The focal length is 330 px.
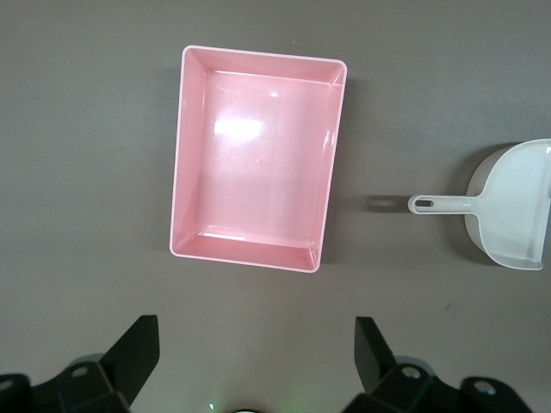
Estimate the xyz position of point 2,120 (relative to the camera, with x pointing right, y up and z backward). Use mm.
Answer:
(-504, 163, -604)

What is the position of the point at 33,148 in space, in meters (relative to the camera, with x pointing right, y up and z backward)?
(-0.453, 0.114, -0.611)

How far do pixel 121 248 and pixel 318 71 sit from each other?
47.9 cm

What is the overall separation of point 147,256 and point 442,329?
587 millimetres

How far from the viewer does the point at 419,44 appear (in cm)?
56.4

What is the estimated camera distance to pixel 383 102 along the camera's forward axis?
58.1cm

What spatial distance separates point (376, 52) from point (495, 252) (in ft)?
1.390

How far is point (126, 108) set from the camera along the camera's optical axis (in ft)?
1.952

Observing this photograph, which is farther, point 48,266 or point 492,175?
point 48,266

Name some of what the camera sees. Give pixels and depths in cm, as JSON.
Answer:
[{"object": "bin", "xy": [257, 163], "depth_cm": 60.1}]

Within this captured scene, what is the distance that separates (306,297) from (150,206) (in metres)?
0.342

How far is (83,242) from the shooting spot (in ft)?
2.087

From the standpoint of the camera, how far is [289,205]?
0.612 metres

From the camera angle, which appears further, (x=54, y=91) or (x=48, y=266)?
(x=48, y=266)

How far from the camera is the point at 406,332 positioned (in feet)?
2.117

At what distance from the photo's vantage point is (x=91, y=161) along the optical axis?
611 mm

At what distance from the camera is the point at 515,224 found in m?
0.605
